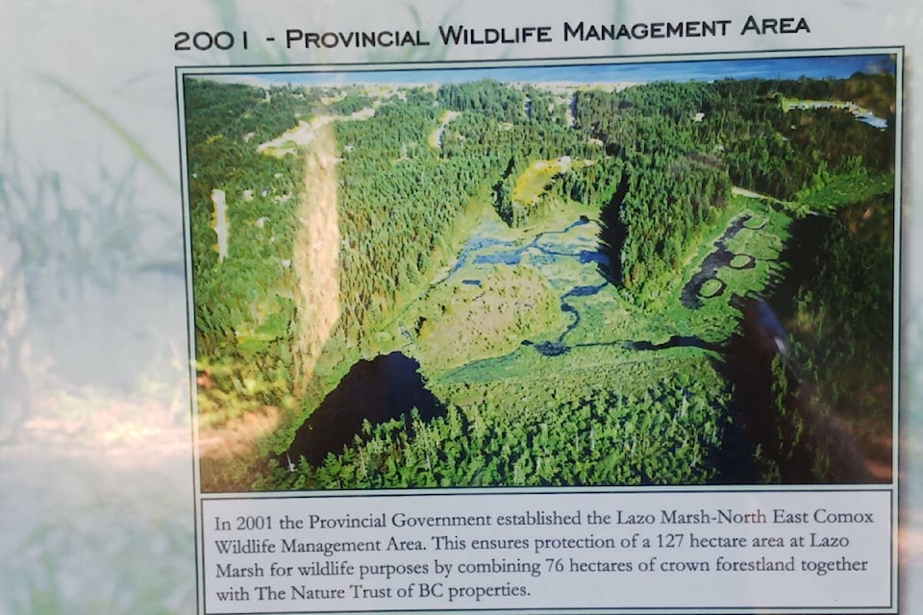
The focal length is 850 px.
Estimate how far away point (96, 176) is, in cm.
30.0
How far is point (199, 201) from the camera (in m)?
0.30
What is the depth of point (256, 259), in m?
0.30
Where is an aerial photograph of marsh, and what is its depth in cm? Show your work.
Location: (546, 274)
Edges: (190, 283), (892, 264)
Size in pixels = √((892 - 190)² + (283 - 264)²) = 702 px
Physical size ≈ 25.0 cm
Distance from the camera = focal length · physical size / size in pixels = 850 · 25.0 / 702 = 30.3 cm
